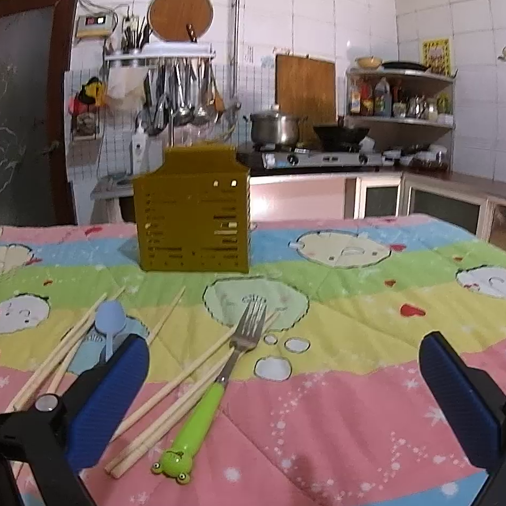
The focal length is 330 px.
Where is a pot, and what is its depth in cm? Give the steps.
Pixel: (276, 128)
Edge pixels: (251, 125), (298, 126)
Size in the image = √((298 − 251)² + (126 − 125)²) = 47 px
Physical size ≈ 23.0 cm
Distance from the camera = focal length × physical size / size in the image = 330 × 23.0 / 47 = 161.5 cm
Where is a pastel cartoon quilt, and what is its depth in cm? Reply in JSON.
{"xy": [332, 466], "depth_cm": 15.5}
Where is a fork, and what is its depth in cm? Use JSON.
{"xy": [176, 461], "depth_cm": 14.7}
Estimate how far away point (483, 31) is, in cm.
150.0
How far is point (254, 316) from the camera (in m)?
0.32
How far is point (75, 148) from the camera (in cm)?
142.9
